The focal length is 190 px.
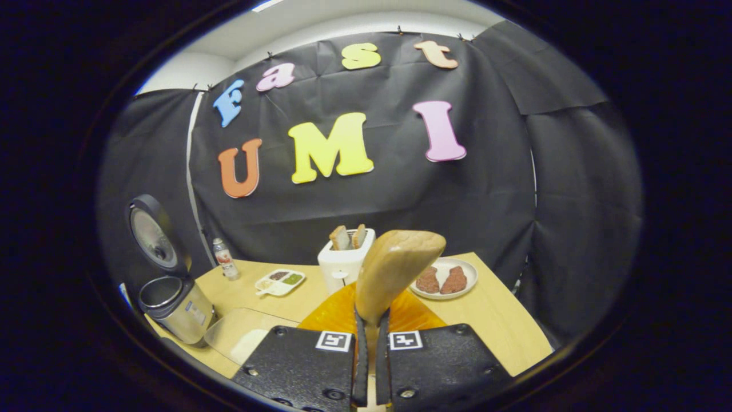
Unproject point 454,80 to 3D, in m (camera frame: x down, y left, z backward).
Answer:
(-0.666, -0.393, -0.564)

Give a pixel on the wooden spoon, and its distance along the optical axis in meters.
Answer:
(393,269), 0.082 meters

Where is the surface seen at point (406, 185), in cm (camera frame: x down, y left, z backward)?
(-10.3, -14.3, -67.2)

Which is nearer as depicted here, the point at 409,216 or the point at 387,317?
the point at 387,317

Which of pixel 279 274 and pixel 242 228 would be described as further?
pixel 242 228

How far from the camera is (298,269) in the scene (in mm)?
643

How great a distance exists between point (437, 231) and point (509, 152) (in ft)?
1.708

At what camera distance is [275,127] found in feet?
2.345

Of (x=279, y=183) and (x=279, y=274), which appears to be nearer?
(x=279, y=274)

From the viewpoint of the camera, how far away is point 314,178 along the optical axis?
72.9 cm

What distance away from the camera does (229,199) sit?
0.745m

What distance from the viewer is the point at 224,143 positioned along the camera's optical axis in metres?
0.704

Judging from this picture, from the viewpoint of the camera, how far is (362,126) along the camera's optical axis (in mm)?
680

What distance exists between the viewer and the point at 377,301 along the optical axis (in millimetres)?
88

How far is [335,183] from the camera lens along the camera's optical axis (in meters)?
0.717

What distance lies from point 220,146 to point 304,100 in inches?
21.61

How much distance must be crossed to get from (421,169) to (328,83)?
2.099 ft

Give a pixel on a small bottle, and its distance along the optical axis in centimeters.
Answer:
[223,257], 50.7 centimeters

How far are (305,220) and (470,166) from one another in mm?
718
